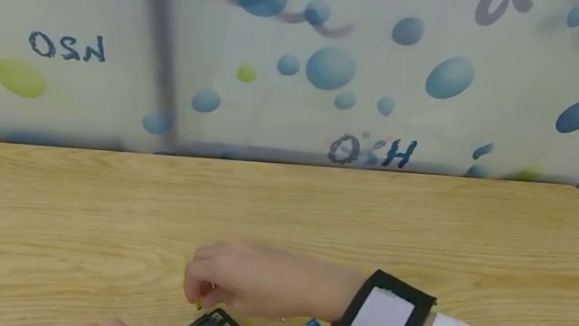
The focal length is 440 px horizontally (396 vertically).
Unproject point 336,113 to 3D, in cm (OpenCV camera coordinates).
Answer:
(6.2, -7.1, 60.5)

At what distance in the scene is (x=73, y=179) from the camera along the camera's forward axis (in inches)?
21.32

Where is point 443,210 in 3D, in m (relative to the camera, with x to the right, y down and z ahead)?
(0.212, 0.075, 0.613)

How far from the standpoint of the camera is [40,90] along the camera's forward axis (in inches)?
20.56

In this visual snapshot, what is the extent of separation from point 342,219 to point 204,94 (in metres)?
0.249

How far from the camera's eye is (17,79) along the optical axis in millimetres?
511

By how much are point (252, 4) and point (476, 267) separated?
432 mm

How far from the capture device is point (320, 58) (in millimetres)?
546

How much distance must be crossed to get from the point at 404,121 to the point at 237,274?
0.382m

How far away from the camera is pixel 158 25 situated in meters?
0.483

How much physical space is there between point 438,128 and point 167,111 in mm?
367

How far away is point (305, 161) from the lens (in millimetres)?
660

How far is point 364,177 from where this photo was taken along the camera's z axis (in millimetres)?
646

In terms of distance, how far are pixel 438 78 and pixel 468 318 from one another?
323 mm

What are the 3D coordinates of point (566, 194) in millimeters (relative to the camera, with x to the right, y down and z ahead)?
(415, 56, 682)

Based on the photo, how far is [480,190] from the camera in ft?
2.166

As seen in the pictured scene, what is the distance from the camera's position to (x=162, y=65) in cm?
51.6
